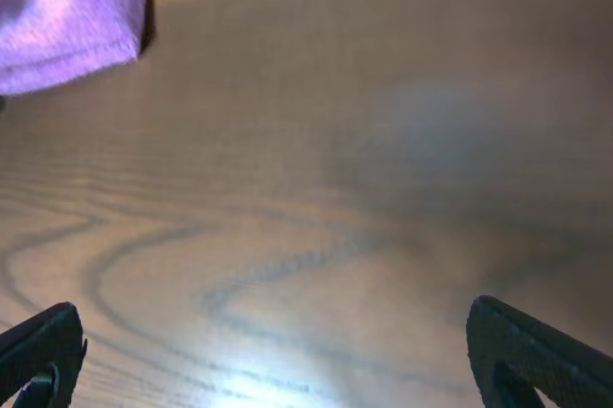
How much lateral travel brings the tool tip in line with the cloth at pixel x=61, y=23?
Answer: Left: 15.3 centimetres
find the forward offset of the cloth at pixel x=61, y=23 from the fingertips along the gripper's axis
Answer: Approx. 24.3 centimetres
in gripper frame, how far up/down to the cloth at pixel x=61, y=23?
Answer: Up: 5.9 centimetres
